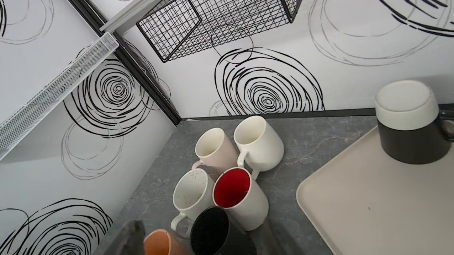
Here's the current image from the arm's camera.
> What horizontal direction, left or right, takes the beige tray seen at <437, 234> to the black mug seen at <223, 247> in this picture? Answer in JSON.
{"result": "left"}
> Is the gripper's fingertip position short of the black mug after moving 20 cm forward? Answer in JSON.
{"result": false}
